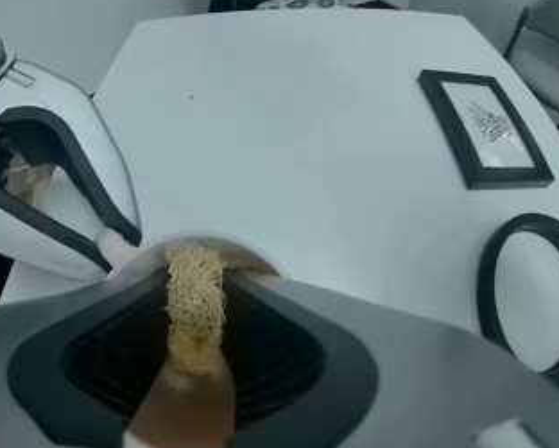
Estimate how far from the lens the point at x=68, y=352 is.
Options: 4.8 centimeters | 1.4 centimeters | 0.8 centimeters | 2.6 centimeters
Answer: 4.8 centimeters
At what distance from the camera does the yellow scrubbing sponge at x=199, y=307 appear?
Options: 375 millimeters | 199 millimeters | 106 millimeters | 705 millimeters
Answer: 106 millimeters
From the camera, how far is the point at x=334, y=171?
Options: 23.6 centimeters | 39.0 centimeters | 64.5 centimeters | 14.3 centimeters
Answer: 23.6 centimeters
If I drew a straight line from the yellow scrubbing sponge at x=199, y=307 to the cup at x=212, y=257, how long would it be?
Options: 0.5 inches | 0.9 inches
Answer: 0.9 inches
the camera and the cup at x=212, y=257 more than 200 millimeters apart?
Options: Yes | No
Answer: No
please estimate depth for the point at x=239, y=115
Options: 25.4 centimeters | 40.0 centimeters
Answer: 25.4 centimeters
